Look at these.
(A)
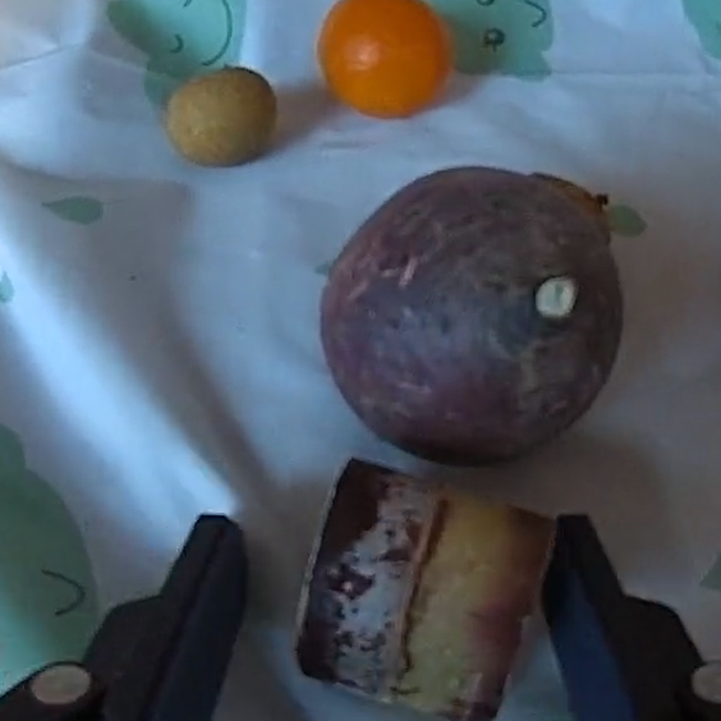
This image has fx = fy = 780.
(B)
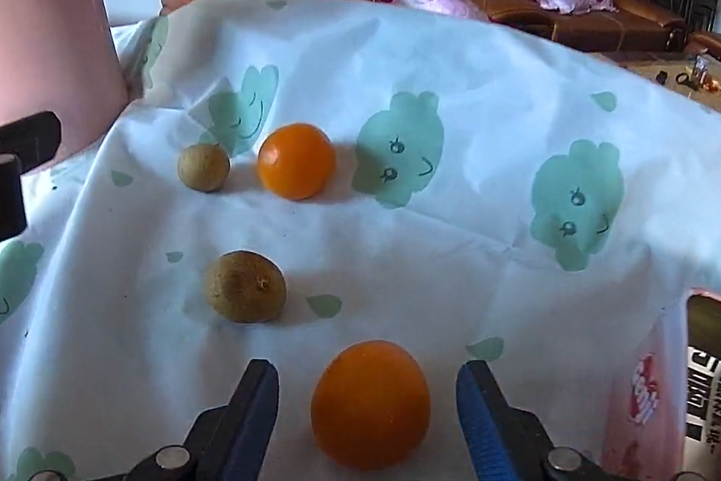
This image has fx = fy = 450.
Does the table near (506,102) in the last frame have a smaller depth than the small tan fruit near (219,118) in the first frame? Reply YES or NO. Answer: NO
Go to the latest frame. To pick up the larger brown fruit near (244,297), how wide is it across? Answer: 2.9 cm
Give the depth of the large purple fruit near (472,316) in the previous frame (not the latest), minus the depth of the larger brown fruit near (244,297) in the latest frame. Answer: -4.2 cm
